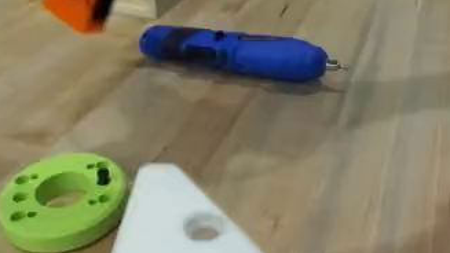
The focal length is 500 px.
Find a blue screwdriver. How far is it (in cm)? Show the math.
Pixel: (269, 57)
Endpoints: (139, 40), (343, 66)
Apparent span = √((343 - 139)² + (66 - 40)²) = 206 px
Real span ≈ 22.7 cm
Distance from the camera = focal length · real span / apparent span = 500 · 22.7 / 206 = 55.1 cm
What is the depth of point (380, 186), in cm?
40.7
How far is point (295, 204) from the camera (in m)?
0.386
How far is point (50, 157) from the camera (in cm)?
42.5
